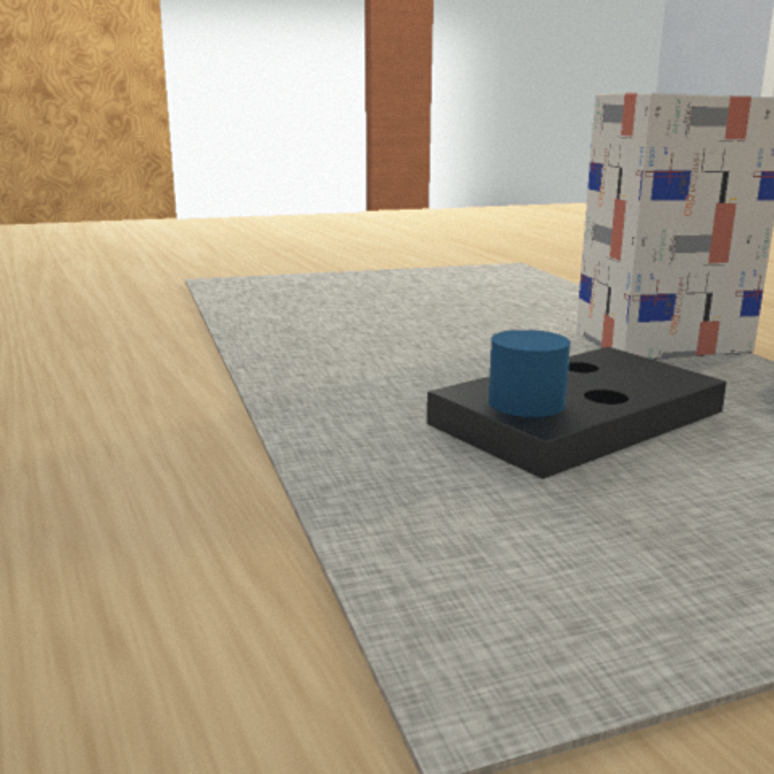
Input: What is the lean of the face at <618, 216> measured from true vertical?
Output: 0 degrees.
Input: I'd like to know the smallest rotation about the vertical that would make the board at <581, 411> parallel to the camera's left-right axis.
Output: 36 degrees.
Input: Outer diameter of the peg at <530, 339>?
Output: 1.2 in.
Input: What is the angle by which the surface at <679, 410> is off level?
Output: 90 degrees.
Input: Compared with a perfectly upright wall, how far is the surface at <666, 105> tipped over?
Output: 0 degrees.
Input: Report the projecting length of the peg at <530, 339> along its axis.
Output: 1.0 in.
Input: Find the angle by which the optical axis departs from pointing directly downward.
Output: 71 degrees.
